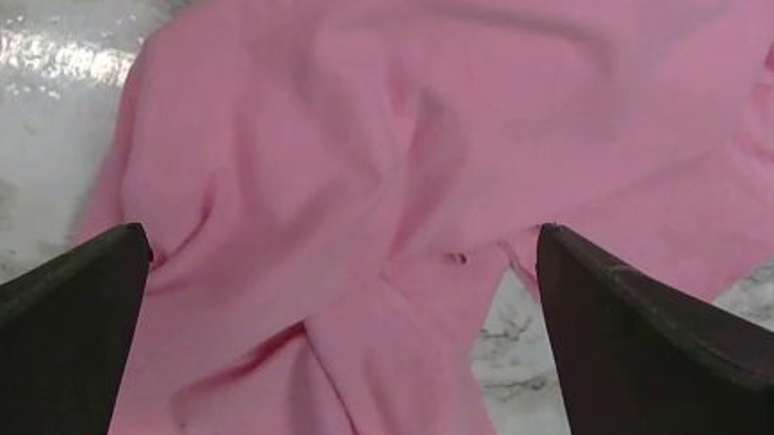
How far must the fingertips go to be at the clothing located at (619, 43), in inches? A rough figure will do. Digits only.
7
